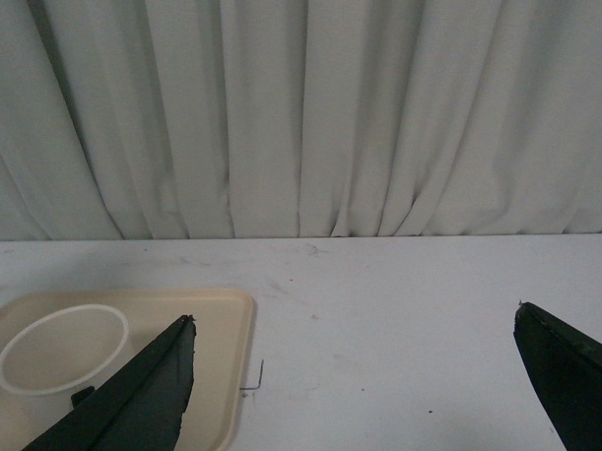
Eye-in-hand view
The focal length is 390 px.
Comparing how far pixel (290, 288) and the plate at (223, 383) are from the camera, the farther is pixel (290, 288).
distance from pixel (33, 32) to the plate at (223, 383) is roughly 45.0 centimetres
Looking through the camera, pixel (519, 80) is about 48.7 centimetres away.
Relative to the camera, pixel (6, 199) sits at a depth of 58.0 centimetres.
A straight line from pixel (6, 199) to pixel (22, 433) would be 37.2 centimetres long.
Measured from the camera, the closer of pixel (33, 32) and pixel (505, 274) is pixel (33, 32).
